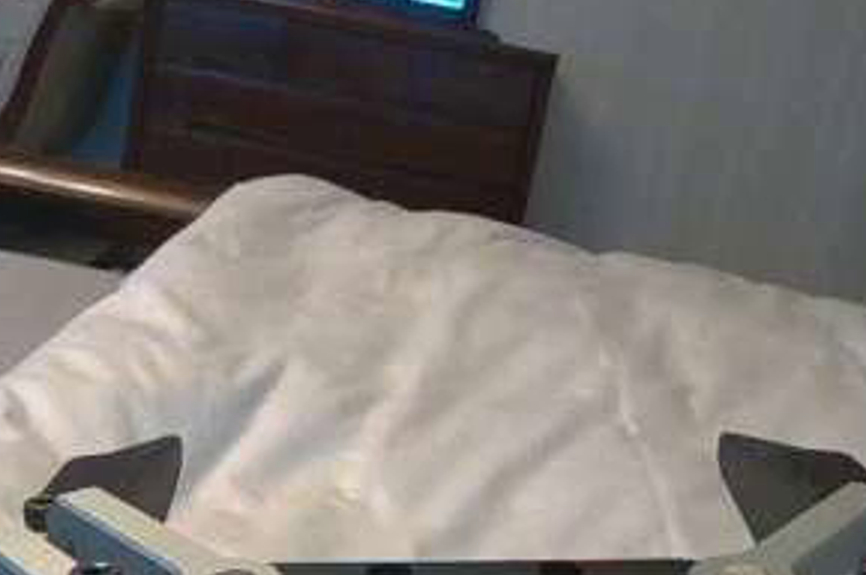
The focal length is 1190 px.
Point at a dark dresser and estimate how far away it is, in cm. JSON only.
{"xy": [406, 112], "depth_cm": 332.4}
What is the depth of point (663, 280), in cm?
165.1
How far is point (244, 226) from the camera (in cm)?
144.1
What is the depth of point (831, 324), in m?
1.635
